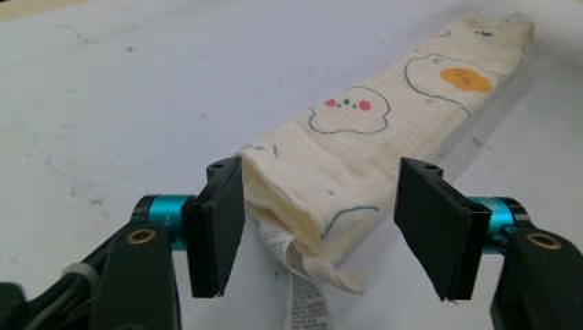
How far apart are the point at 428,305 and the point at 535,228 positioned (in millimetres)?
100

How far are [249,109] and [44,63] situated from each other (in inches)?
6.31

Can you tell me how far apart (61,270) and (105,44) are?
0.189 metres

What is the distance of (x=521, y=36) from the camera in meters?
0.267

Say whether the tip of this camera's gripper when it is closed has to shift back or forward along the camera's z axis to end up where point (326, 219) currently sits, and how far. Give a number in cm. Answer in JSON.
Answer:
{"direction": "forward", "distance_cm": 2.1}

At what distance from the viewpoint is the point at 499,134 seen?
23.2 cm

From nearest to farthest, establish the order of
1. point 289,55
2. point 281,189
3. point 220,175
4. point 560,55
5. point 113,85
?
1. point 220,175
2. point 281,189
3. point 113,85
4. point 289,55
5. point 560,55

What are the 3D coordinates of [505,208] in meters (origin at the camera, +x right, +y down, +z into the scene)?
(0.055, 0.011, 0.077)

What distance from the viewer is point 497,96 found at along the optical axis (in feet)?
0.855

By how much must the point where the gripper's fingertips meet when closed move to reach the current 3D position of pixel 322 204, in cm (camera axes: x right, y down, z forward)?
(0.5, 1.1, 2.5)

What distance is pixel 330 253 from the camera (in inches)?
5.49

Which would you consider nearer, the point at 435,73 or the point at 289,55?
the point at 435,73

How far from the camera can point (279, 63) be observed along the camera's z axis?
0.254 meters

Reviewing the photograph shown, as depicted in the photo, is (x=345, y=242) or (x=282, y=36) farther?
(x=282, y=36)

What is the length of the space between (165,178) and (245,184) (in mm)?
55

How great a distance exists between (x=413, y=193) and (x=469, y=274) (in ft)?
0.093

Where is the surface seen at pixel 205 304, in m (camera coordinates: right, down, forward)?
(-0.040, 0.065, 0.139)

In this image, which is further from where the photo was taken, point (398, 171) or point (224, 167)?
point (398, 171)

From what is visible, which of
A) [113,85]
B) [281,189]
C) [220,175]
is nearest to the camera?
[220,175]

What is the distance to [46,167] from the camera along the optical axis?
0.565 ft

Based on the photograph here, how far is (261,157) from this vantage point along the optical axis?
15.4 centimetres

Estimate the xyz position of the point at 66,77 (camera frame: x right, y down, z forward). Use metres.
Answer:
(-0.166, -0.064, 0.218)

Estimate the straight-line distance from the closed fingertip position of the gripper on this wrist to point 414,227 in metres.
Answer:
0.037

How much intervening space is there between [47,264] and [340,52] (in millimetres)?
258

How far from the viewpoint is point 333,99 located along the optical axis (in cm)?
20.1

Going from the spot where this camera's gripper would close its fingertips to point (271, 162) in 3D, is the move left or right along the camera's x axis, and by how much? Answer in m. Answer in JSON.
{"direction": "left", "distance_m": 0.020}

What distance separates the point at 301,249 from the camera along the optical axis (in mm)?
136
